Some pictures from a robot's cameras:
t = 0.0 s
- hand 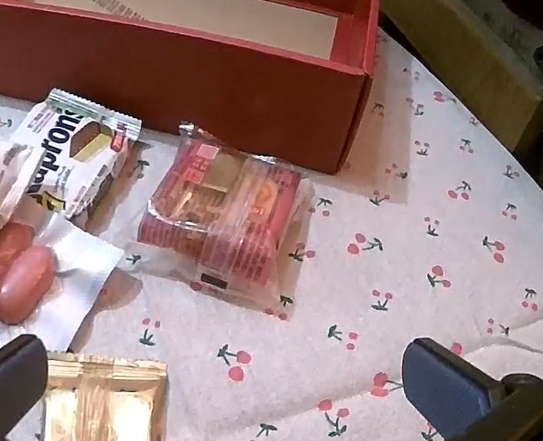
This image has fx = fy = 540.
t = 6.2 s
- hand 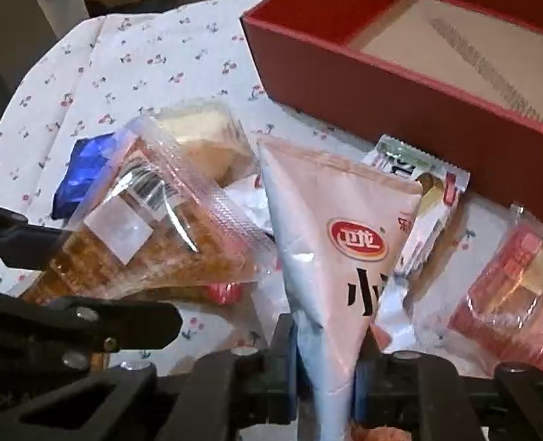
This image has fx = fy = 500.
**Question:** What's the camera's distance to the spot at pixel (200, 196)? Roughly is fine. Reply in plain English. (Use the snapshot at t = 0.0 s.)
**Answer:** I'd estimate 238 mm.

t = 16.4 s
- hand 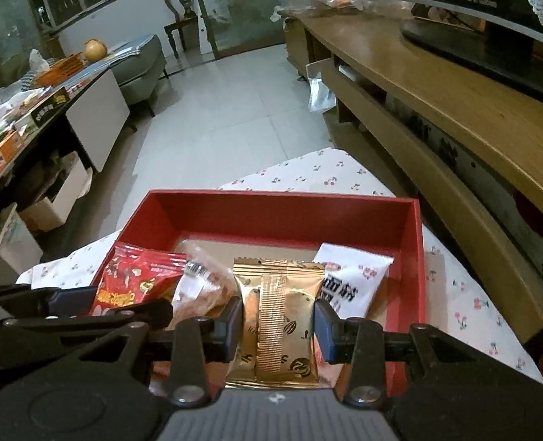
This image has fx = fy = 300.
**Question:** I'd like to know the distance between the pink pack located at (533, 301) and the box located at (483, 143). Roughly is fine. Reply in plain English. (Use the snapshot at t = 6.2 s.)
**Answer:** About 84 mm, straight-line.

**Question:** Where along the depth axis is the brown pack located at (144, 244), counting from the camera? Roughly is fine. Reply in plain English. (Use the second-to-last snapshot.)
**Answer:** Roughly 185 mm.

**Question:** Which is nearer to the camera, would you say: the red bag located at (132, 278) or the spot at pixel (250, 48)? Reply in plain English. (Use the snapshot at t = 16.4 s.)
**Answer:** It's the red bag located at (132, 278).

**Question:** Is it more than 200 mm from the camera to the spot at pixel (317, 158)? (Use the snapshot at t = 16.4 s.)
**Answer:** yes

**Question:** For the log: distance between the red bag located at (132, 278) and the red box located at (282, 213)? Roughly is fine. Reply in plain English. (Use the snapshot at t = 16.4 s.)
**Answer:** Best guess: 161 mm.

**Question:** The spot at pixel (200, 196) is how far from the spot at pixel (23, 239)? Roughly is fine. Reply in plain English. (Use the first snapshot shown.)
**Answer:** Around 80 mm.

